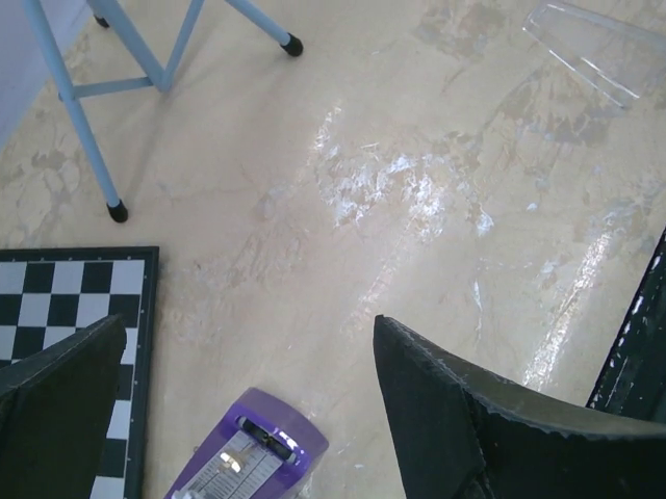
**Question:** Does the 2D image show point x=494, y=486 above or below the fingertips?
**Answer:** below

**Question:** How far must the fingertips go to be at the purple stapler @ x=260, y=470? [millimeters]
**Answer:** 216

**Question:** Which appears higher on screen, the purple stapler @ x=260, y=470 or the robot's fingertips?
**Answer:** the robot's fingertips

